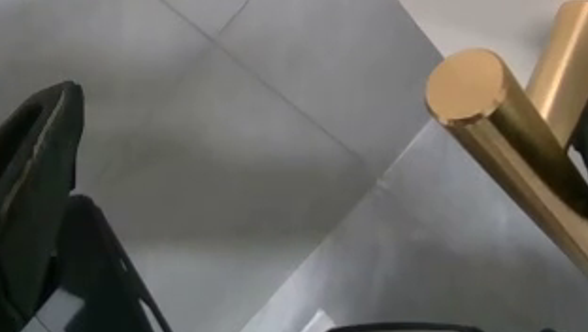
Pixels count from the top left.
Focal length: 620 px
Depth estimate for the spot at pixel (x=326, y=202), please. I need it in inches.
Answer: 35.2
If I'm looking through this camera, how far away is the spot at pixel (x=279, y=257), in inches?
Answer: 36.8
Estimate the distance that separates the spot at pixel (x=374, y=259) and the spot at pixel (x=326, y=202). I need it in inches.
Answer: 4.3
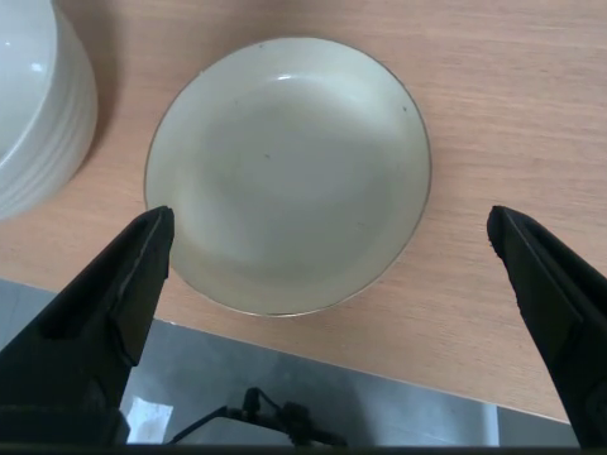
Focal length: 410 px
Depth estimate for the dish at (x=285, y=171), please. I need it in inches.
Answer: 9.3
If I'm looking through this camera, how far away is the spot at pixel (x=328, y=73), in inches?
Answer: 9.5
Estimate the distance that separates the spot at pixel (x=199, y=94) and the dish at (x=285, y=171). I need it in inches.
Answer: 2.9
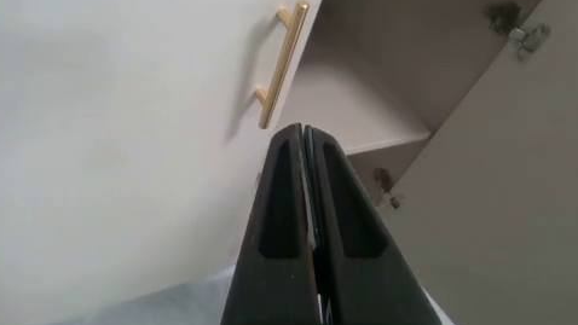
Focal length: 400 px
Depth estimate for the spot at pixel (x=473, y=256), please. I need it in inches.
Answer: 29.3
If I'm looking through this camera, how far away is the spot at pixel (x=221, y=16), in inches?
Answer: 12.6
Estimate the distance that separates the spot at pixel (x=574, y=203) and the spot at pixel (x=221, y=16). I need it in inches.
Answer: 22.7
